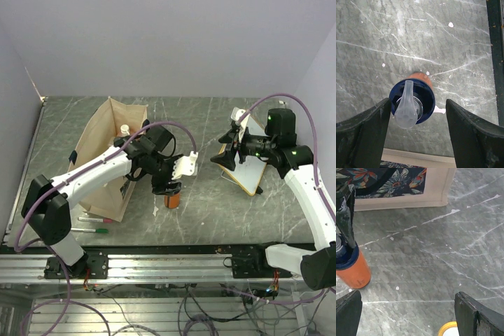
remaining end effector advance to the bottle at (352, 267)? 11.4 centimetres
What's the left-right separation from the fingertips to the bottle at (352, 267)? Left by 9.1 centimetres
